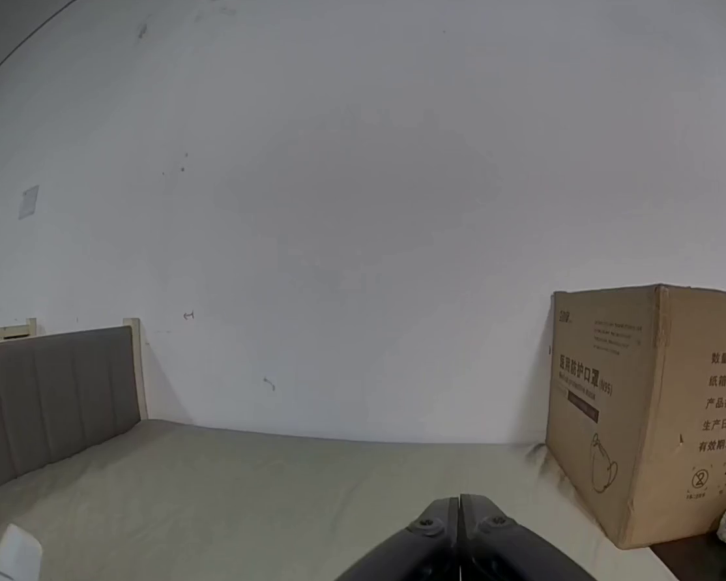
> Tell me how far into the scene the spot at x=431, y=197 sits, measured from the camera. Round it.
113 cm.
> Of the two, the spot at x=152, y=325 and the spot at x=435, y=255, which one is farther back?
The spot at x=152, y=325.
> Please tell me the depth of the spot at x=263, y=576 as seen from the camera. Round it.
48 cm.
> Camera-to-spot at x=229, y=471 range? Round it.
88 cm.
